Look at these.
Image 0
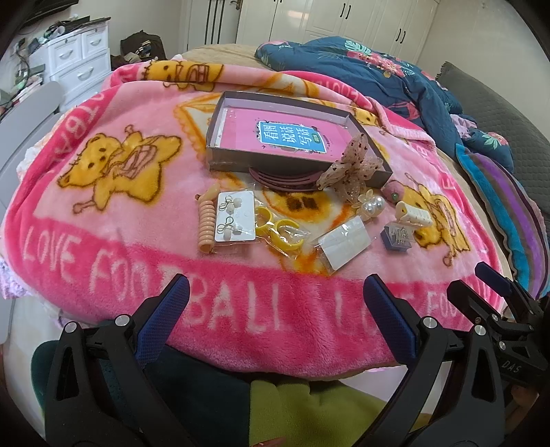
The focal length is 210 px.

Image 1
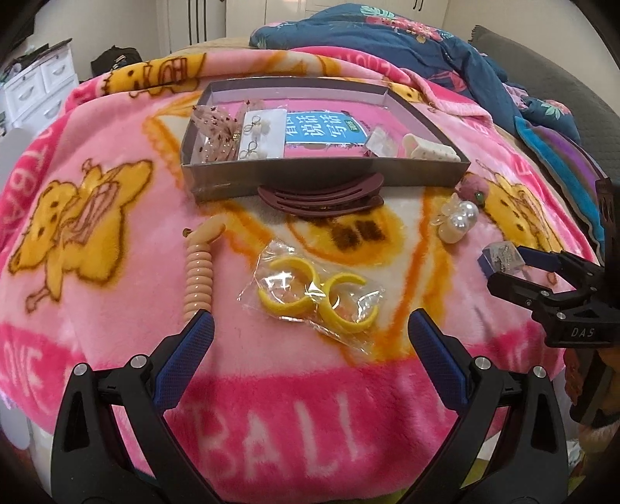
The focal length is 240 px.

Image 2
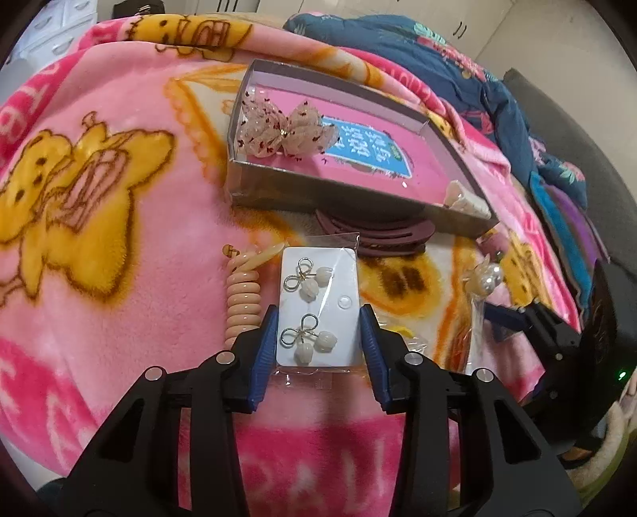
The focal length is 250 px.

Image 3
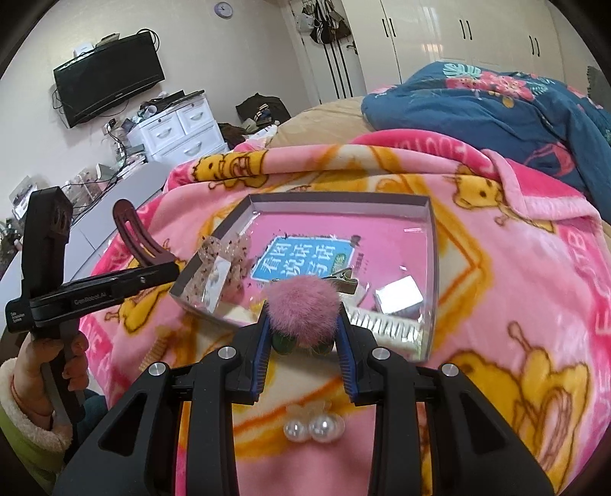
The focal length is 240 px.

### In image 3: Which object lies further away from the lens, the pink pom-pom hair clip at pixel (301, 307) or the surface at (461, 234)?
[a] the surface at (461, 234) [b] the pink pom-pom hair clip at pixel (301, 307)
a

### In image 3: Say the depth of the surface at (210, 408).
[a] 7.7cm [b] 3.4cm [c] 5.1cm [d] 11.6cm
c

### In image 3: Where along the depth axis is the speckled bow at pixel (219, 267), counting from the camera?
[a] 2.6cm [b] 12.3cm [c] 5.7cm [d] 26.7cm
d

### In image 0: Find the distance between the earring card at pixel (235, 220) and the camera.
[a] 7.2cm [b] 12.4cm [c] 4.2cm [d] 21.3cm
d

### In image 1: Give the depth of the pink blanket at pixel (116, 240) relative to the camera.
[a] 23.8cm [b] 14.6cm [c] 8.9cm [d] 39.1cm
b

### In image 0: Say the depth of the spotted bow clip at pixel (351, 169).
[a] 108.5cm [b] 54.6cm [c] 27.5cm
c

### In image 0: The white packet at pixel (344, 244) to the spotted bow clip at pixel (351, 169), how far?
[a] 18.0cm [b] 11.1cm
b

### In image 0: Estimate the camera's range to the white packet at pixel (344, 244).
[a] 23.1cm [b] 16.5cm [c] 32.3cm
a

